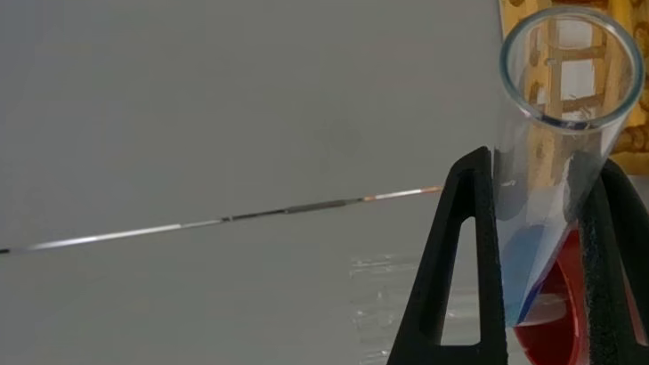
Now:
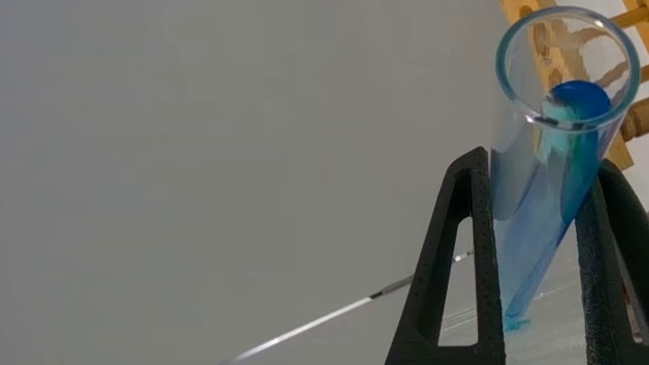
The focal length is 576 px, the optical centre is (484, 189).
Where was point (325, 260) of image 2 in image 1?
[239, 164]
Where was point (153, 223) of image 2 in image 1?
[65, 74]
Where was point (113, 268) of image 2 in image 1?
[6, 107]
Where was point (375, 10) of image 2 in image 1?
out of view
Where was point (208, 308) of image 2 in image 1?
[105, 177]
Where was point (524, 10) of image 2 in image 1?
[524, 19]
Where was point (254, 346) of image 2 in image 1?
[143, 227]
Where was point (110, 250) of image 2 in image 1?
[7, 87]
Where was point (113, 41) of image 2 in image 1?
out of view
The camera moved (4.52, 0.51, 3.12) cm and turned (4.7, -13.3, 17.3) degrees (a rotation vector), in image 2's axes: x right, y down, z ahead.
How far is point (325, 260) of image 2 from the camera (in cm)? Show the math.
Same point in image 1: (239, 164)
Lens distortion: small
Corrected for the turn = (239, 164) rotated by (-4.7, 13.3, -17.3) degrees = (393, 261)
Parallax in x = 393 - 325 = 68 px
Pixels from centre = 393 - 484 = -91 px
Depth = (focal length · move right - pixels from centre · move ahead) / parallax = (576 · 4.52 - (-91) · 3.12) / 68 = (2603.52 - (-283.92)) / 68 = 2887.44 / 68 = 42.5 cm
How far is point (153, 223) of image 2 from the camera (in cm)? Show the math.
Same point in image 1: (65, 74)
Lens distortion: small
Corrected for the turn = (65, 74) rotated by (-4.7, 13.3, -17.3) degrees = (236, 227)
Parallax in x = 236 - 153 = 83 px
Pixels from centre = 236 - 484 = -248 px
Depth = (focal length · move right - pixels from centre · move ahead) / parallax = (576 · 4.52 - (-248) · 3.12) / 83 = (2603.52 - (-773.76)) / 83 = 3377.28 / 83 = 40.7 cm
